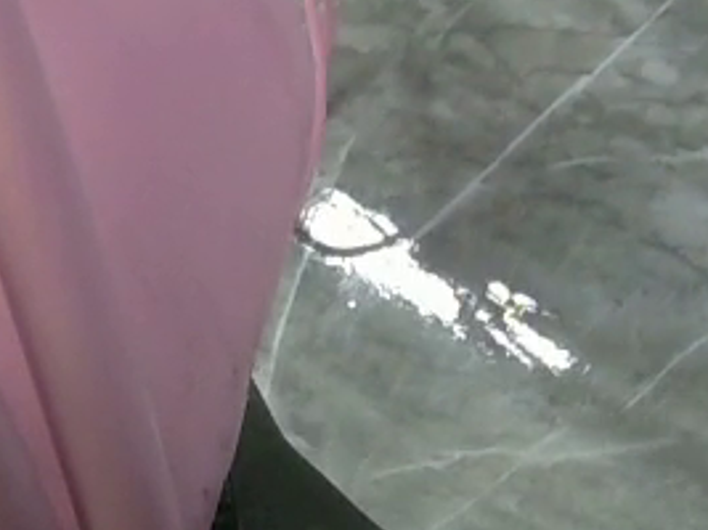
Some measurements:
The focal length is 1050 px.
closest to cam between pixel <507, 19> and pixel <226, 94>? Return JSON.
Answer:
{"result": "pixel <226, 94>"}
Pixel <75, 242>: less than 10 centimeters from camera? Return JSON.
Answer:
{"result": true}
Along the viewing direction, how far away is pixel <414, 218>, in cm? Return JSON.
Answer:
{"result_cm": 33.3}
In this picture, how far from the camera is pixel <255, 239>, in cm? Return JSON.
Answer:
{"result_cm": 9.1}
Where along the depth axis is pixel <377, 473>, counting from the camera, in cm? Return JSON.
Answer:
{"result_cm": 34.3}
what's the real distance pixel <75, 242> to pixel <255, 239>
I need it in cm. Return JSON.
Answer:
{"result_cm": 2.3}
Straight-line distance, pixel <375, 507> to pixel <377, 473>, in cm? Return JSON.
Answer:
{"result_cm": 1.2}
distance from camera to pixel <375, 507>, in cm? Return JSON.
Answer:
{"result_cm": 34.5}
